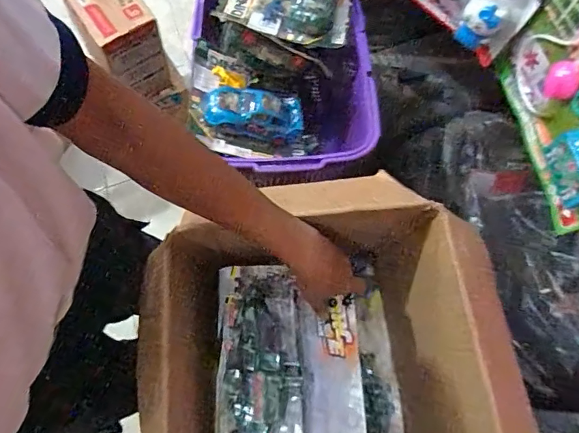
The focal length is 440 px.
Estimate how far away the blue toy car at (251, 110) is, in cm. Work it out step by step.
Opposite edges: (199, 103), (304, 121)
Real size ≈ 16.7 cm
Size in pixels = sqrt((304 - 199)^2 + (121 - 103)^2) = 107 px
Distance from the camera = focal length * real size / size in pixels = 440 * 16.7 / 107 = 68.7 cm
